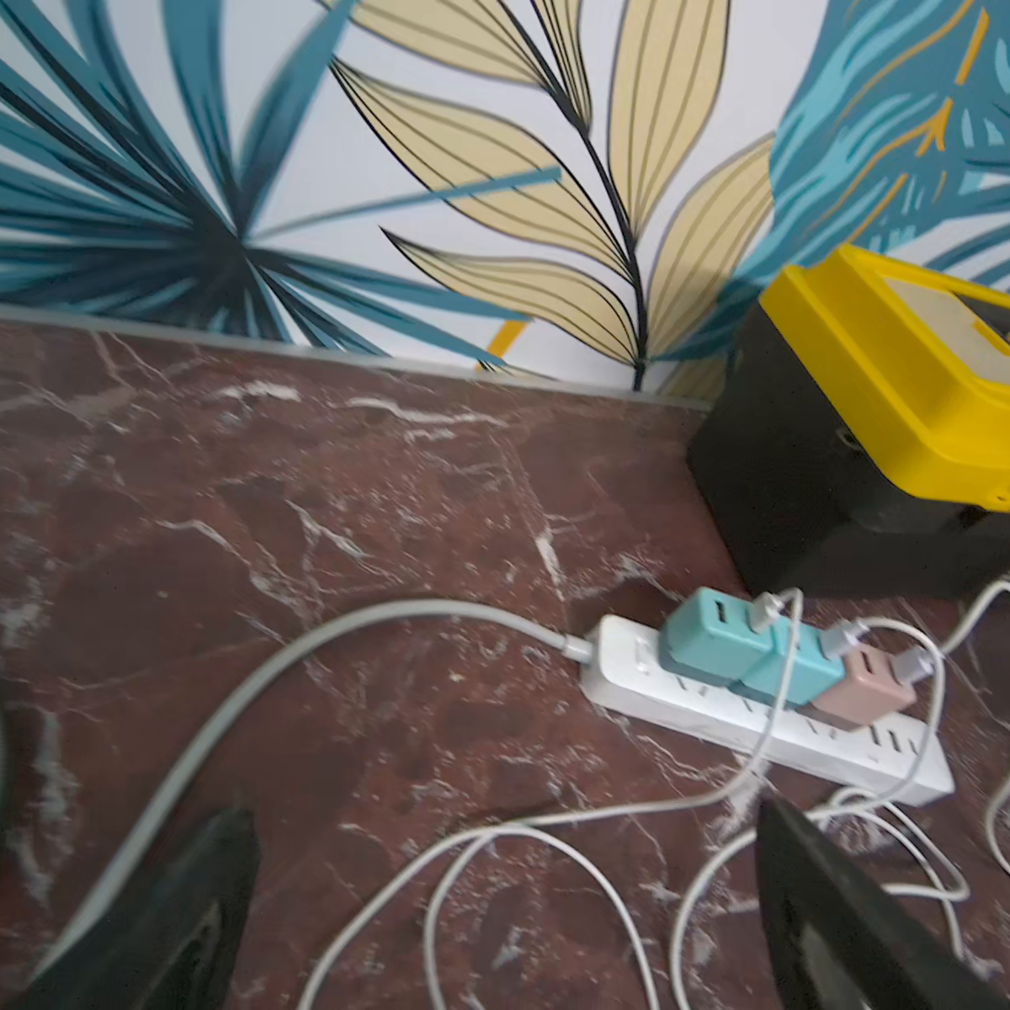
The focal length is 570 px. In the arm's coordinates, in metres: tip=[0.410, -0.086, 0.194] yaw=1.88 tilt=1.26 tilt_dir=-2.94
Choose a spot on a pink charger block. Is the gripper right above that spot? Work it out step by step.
Pink charger block: pixel (869, 692)
Where the gripper would land: (352, 974)
Gap right in the image ~ 0.236 m
Gap up in the image ~ 0.108 m
Image right, in the arm's axes = (cos(yaw), sin(yaw)) = (cos(1.88), sin(1.88)) = (-0.304, 0.953)
Image up, in the arm's axes = (-sin(yaw), cos(yaw)) = (-0.953, -0.304)
Move = gap right * image right + gap up * image up = 0.236 * (-0.304, 0.953) + 0.108 * (-0.953, -0.304) = (-0.175, 0.192) m
Target = tip + move = (0.410, -0.086) + (-0.175, 0.192) = (0.235, 0.106) m
Length of the move = sqrt((-0.175)**2 + 0.192**2) = 0.260 m
Lined up (within 0.02 m)? 0.260 >= 0.02, so no
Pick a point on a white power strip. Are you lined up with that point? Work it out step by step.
White power strip: pixel (864, 759)
Where the gripper would land: (352, 974)
Gap right in the image ~ 0.265 m
Gap up in the image ~ 0.095 m
Image right, in the arm's axes = (cos(yaw), sin(yaw)) = (cos(1.88), sin(1.88)) = (-0.304, 0.953)
Image up, in the arm's axes = (-sin(yaw), cos(yaw)) = (-0.953, -0.304)
Move = gap right * image right + gap up * image up = 0.265 * (-0.304, 0.953) + 0.095 * (-0.953, -0.304) = (-0.171, 0.224) m
Target = tip + move = (0.410, -0.086) + (-0.171, 0.224) = (0.239, 0.138) m
Length of the move = sqrt((-0.171)**2 + 0.224**2) = 0.282 m
Lined up (within 0.02 m)? 0.282 >= 0.02, so no
